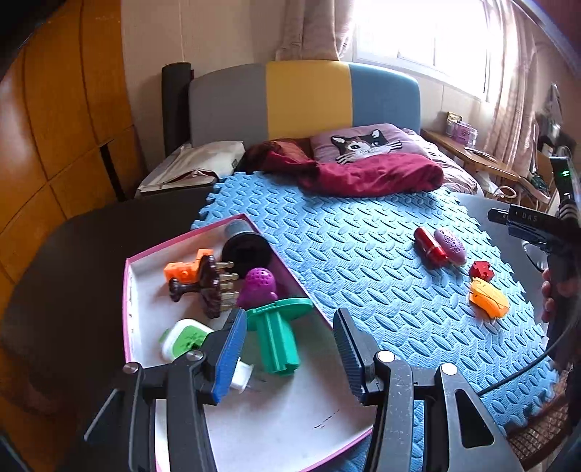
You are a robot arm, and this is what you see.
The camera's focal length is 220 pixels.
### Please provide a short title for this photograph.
Robot Gripper Above Objects on a Bed

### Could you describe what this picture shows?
A robotic gripper hovers over a bed with a blue textured cover, on which a pink-rimmed white tray of colourful objects rests and several more small items lie to the right, while another gripper is visible at the right edge.

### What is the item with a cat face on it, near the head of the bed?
A pillow

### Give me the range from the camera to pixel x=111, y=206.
~49.1 cm

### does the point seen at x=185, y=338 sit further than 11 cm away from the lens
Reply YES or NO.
YES

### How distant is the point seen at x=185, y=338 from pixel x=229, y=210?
~26.0 cm

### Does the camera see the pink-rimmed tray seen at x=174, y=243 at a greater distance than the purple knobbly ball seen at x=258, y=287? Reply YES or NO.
YES

